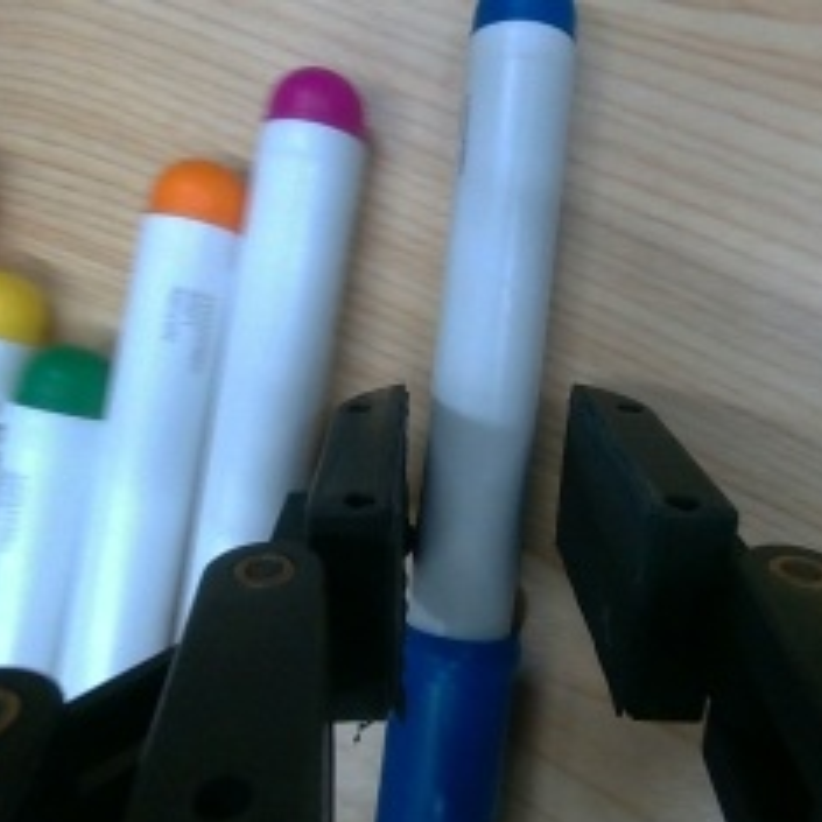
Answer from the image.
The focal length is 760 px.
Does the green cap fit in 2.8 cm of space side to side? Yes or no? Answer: yes
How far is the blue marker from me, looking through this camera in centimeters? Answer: 10.0
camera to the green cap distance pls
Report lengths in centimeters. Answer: 10.9
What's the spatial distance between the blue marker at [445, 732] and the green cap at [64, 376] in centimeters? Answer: 7.3
